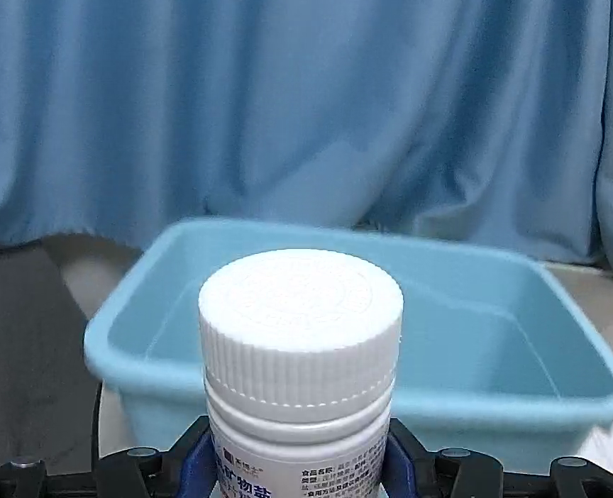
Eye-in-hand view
I'd like the distance from the camera to point [270, 94].
Answer: Around 33.4 in.
Please tell me the depth of point [438, 236] as seen from the camera.
Answer: Around 35.0 in.
What's the camera depth reading for point [259, 325]?
Answer: Around 3.9 in.
how far point [164, 286] from point [273, 302]
Answer: Around 11.7 in.
Guess how far point [273, 302] is from the lens.
Answer: Around 4.1 in.
Given point [21, 57] and point [76, 192], return the one closer to the camera.
Answer: Point [21, 57].
What's the distance from my viewpoint to point [164, 286]?
Answer: Around 15.1 in.
